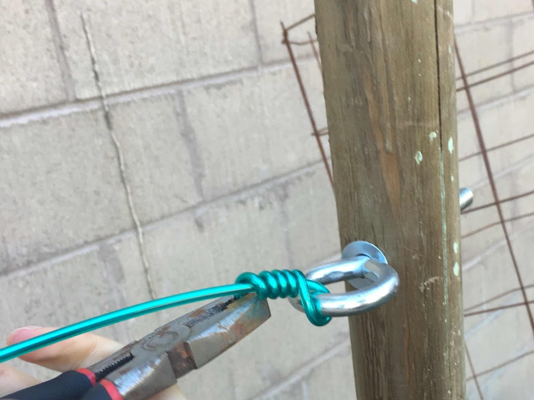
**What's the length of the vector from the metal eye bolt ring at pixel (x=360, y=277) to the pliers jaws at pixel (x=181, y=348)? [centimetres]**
9.4 centimetres

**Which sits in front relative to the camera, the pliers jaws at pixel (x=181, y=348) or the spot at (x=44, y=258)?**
The pliers jaws at pixel (x=181, y=348)

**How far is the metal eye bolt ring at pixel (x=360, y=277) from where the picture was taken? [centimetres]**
43.4 centimetres

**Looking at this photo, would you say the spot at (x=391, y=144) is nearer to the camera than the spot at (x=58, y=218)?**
Yes

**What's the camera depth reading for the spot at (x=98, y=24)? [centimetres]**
63.5 centimetres

